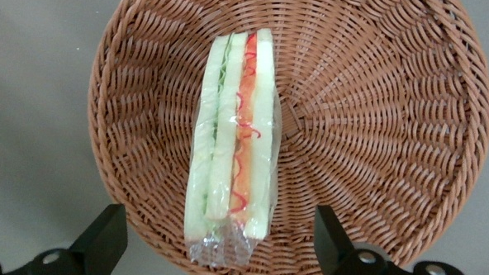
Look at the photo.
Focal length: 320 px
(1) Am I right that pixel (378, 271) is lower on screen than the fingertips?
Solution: Yes.
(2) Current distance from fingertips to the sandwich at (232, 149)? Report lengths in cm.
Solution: 4.1 centimetres.
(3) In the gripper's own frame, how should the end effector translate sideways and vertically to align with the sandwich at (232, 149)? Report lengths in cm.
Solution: 0.4 centimetres right and 2.1 centimetres up.
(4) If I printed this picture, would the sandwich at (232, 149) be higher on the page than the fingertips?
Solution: Yes.
